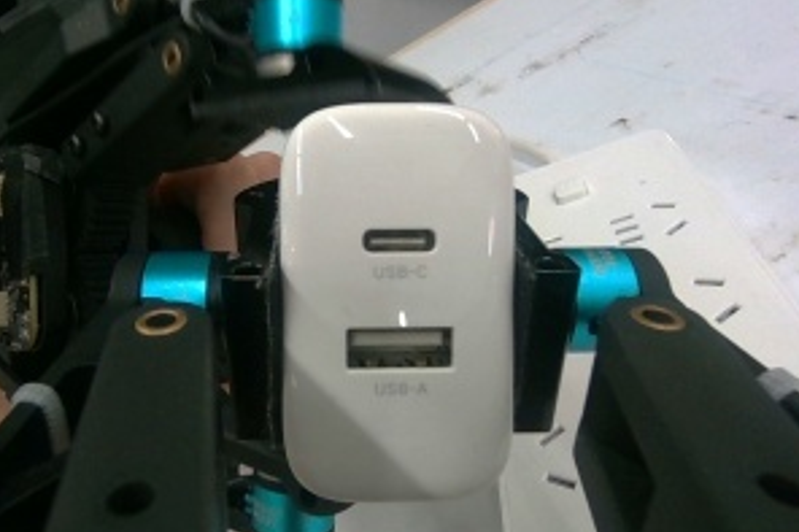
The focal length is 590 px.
Query: Which is closest to the camera between the white UGREEN charger and the power strip at (622, 195)?
Result: Pretty sure it's the white UGREEN charger.
Query: Looking at the white UGREEN charger, how wide is it?
Result: Around 3.4cm, I'd say.
Query: Quick question, how long is the white UGREEN charger?
Result: Around 5.8cm long.
